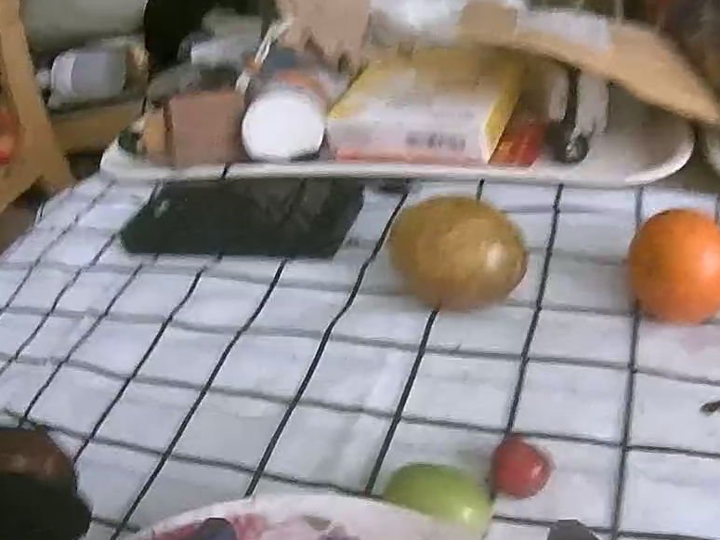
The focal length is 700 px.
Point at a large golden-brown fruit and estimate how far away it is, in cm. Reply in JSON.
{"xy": [459, 253], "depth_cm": 29.9}
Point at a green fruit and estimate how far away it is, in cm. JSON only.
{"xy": [440, 496], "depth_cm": 23.1}
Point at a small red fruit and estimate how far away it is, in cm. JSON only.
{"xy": [521, 467], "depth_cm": 24.5}
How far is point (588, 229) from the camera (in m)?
0.361
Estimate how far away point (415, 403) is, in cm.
29.3
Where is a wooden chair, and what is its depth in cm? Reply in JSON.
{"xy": [4, 25], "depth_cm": 70.9}
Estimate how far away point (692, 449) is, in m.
0.252
